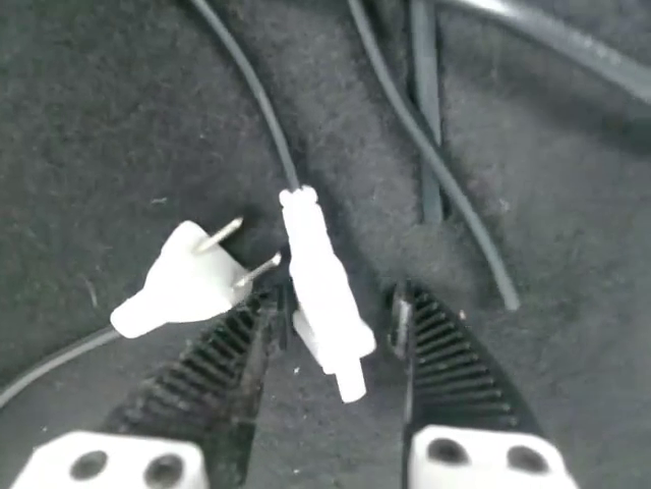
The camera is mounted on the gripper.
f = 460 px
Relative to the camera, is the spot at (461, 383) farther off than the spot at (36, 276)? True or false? False.
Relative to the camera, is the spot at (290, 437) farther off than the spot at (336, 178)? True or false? True.
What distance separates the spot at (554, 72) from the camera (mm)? 94
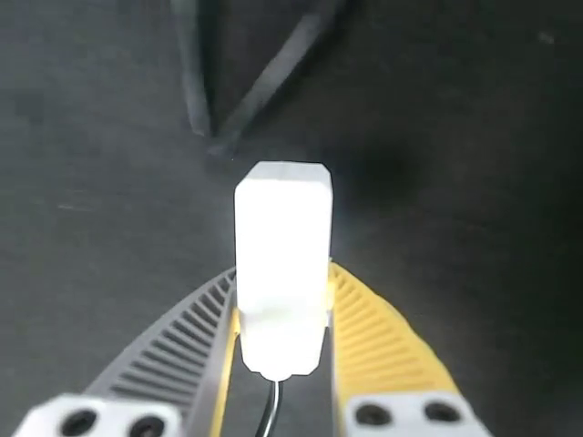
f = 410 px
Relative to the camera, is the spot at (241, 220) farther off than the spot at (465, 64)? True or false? False.
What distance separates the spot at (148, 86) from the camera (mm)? 124
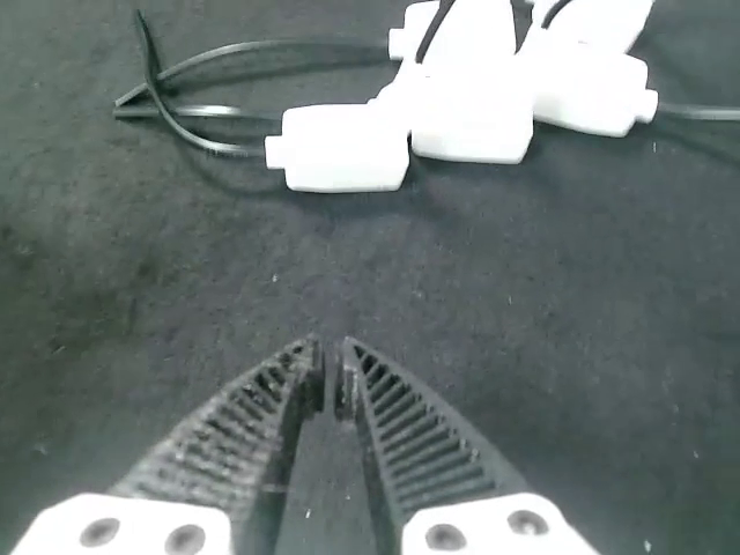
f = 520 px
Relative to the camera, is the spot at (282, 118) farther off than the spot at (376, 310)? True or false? True.
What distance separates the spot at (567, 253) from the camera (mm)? 201
